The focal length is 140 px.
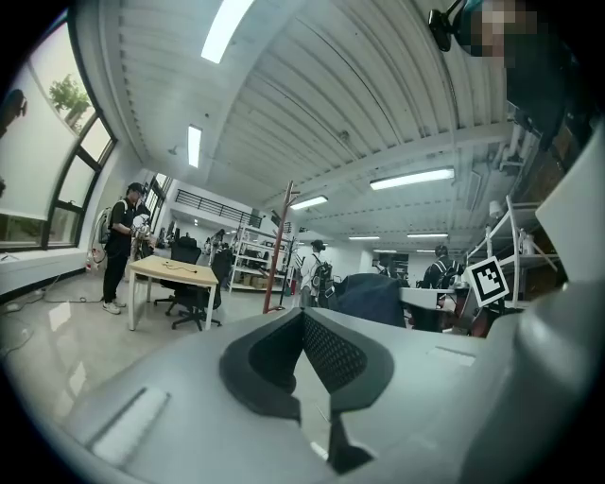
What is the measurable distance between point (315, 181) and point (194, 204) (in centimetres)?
529.7

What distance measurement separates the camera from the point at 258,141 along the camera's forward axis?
1.987 meters

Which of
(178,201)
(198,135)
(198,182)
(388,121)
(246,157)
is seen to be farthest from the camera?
(178,201)

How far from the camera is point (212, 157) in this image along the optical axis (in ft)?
7.189

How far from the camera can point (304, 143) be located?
1918 mm

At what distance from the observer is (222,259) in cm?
186.0

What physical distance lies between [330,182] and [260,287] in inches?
131.48

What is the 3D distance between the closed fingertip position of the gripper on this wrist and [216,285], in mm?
1925

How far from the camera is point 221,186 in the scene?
149.64 inches

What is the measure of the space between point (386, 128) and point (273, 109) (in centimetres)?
141.6

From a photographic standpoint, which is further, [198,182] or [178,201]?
[178,201]

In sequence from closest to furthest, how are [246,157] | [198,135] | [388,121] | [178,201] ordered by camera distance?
1. [388,121]
2. [198,135]
3. [246,157]
4. [178,201]

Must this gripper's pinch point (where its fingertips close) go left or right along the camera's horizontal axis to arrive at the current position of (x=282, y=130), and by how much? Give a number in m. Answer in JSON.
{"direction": "left", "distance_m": 0.277}

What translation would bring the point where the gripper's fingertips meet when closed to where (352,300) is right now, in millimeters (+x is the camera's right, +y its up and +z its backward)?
(87, -57, -136)

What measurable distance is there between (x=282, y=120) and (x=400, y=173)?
2.061 m

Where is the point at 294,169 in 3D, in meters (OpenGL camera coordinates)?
(-0.130, 1.392, -2.628)

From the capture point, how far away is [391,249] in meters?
4.859

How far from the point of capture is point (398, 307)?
21.4cm

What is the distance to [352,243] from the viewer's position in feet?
18.782

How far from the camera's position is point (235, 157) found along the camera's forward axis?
2.431m

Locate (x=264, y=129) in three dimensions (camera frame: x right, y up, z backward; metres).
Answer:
(-0.531, 1.613, -1.722)

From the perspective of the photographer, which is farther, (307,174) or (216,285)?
(307,174)

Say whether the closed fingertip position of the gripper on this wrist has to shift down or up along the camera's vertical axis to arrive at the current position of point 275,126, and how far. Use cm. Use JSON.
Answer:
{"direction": "up", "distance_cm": 164.7}

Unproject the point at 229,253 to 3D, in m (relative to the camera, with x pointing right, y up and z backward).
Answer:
(-0.991, -0.182, -1.848)

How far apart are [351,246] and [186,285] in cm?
554.6

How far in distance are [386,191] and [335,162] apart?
1.319 meters

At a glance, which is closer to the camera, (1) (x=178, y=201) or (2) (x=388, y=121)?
(2) (x=388, y=121)
